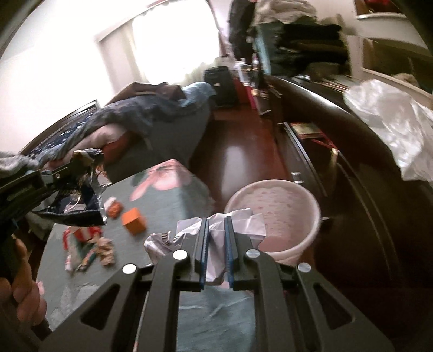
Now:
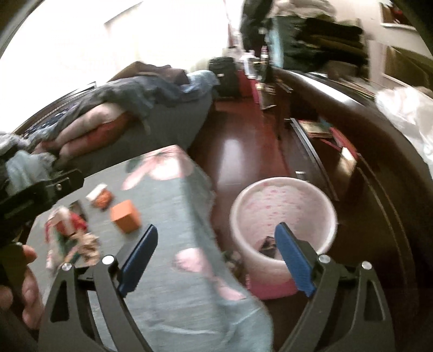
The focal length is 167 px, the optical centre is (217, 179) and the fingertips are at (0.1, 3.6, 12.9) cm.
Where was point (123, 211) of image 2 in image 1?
[131, 217]
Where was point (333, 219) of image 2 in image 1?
[317, 214]
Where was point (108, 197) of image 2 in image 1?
[118, 208]
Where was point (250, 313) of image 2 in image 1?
[239, 300]
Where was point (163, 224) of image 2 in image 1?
[165, 225]
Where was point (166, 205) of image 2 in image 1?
[167, 210]
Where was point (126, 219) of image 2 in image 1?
[134, 223]
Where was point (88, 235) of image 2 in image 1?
[103, 239]
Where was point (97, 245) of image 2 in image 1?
[110, 246]
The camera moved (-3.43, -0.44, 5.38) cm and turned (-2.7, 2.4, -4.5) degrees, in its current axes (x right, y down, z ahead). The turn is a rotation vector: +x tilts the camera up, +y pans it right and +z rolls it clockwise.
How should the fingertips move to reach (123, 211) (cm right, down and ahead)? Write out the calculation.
Same point in image 1: (131, 217)
Lens distortion: too large to triangulate
Depth ≈ 21.6 cm
Right of the camera ≈ -13.9 cm
Down from the camera ≈ 4.7 cm
Offset = (right, down, depth) - fingertips = (-13.9, 4.7, 21.6) - (0.1, 3.6, 12.9) = (-14.0, 1.1, 8.7) cm
Would closing now pinch that exact spot? no
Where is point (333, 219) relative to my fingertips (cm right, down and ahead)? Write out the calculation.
Same point in image 1: (317, 214)
Lens distortion: too large to triangulate
Depth ≈ 26.2 cm
Right of the camera ≈ 22.7 cm
Down from the camera ≈ 7.7 cm
Offset = (right, down, depth) - fingertips = (22.7, 7.7, 26.2) - (0.1, 3.6, 12.9) = (22.6, 4.1, 13.3) cm
Would closing now pinch that exact spot? no
